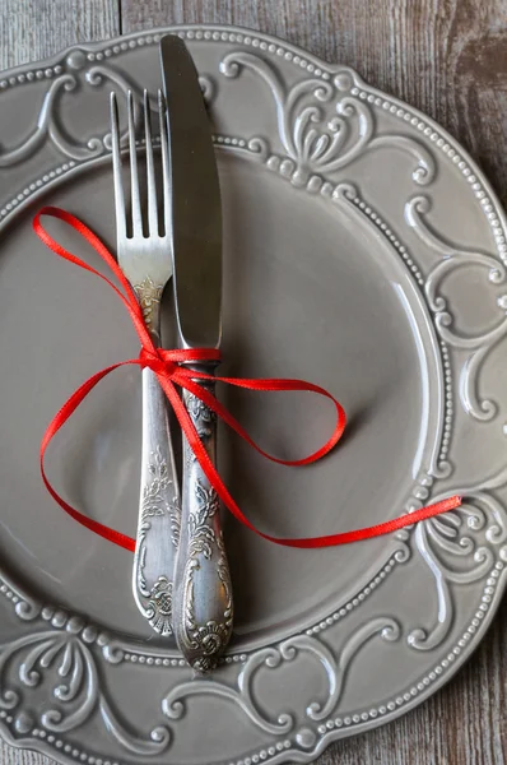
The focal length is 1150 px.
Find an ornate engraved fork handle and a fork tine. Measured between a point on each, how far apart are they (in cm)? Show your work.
Ornate engraved fork handle: pixel (156, 491), depth ≈ 42.7 cm
Fork tine: pixel (164, 163), depth ≈ 44.6 cm
Gap in the image plane ≈ 12.6 cm
Depth gap = 44.6 − 42.7 = 1.9 cm
Straight-line distance = √(gap in the image plane² + depth gap²) = √(12.6² + 1.9²) = 12.7 cm
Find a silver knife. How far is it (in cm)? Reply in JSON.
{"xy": [196, 330], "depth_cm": 42.6}
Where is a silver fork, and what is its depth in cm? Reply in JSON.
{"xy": [157, 427], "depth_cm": 43.2}
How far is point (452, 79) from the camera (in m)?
0.475
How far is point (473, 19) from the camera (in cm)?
47.8
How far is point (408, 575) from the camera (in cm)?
43.7
